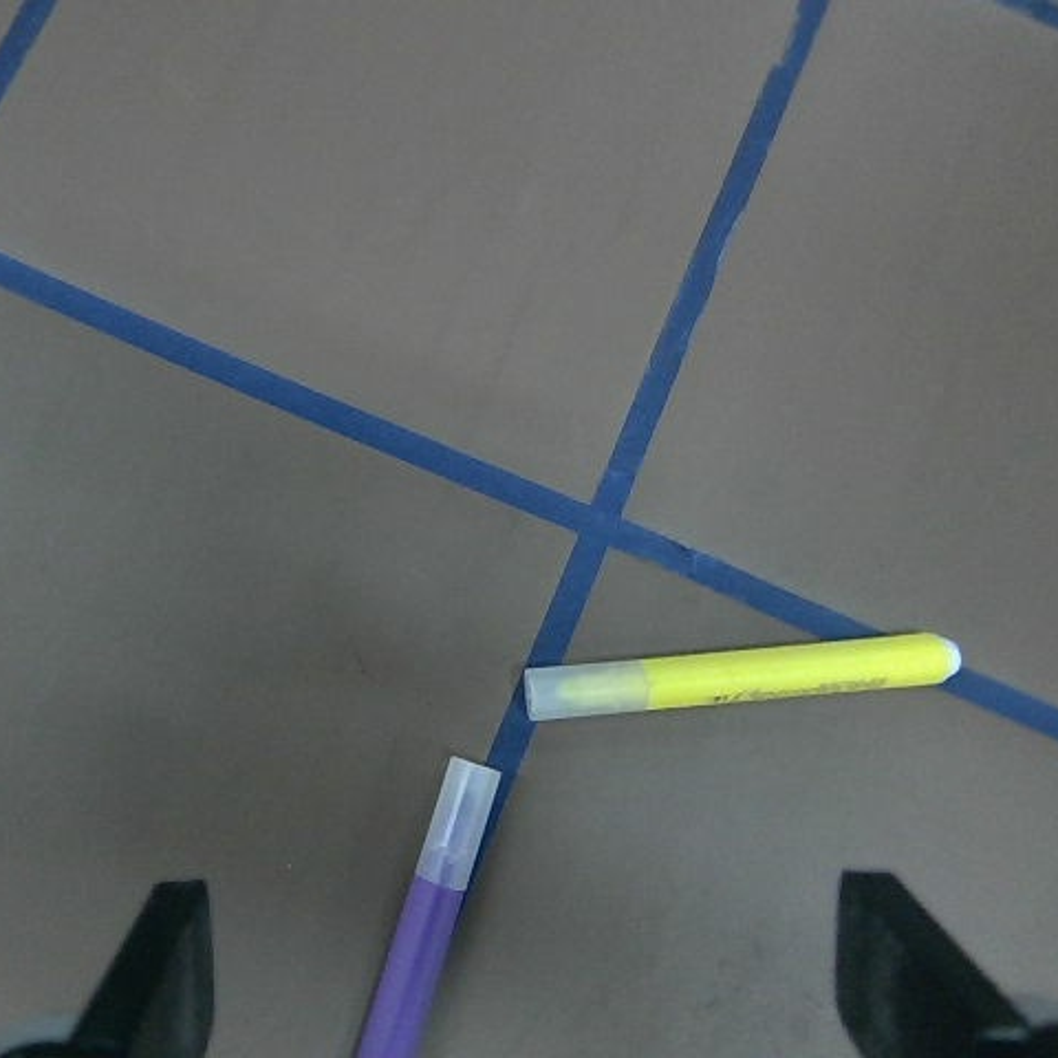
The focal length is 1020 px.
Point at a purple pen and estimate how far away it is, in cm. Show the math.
Position in the image: (400, 1008)
Edge pixels: (405, 906), (455, 922)
Span in pixels = √((455 - 405)² + (922 - 906)²) = 52 px
Real span ≈ 1.5 cm
Depth = focal length · real span / span in pixels = 1020 · 1.5 / 52 = 29.4 cm
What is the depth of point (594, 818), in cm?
30.7
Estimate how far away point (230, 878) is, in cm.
29.9
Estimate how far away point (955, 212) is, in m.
0.349
